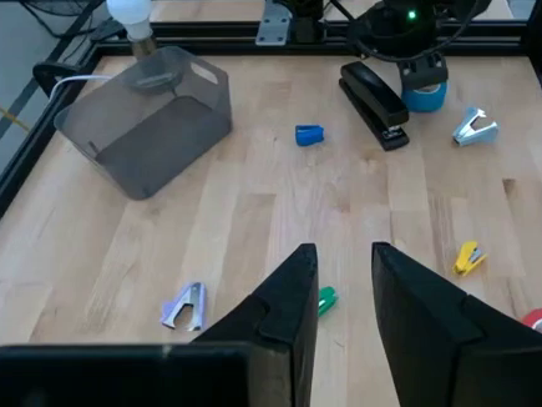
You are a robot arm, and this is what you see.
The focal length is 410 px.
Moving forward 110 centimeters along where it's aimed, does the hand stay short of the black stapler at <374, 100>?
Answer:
no
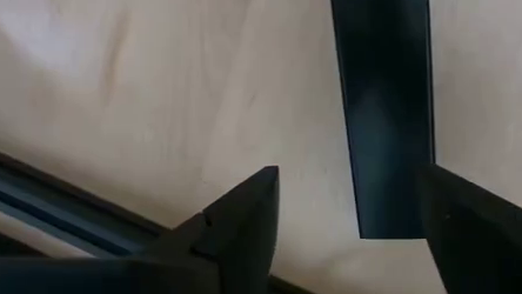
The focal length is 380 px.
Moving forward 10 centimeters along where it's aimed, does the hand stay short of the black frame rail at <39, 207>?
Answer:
no
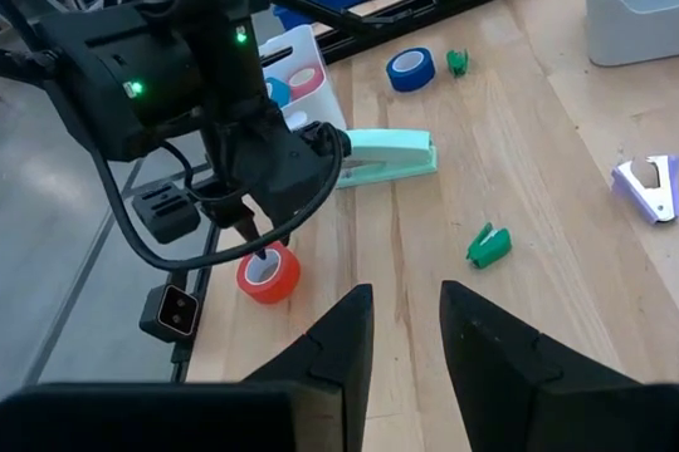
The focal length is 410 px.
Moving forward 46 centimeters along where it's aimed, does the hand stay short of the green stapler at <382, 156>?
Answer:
no
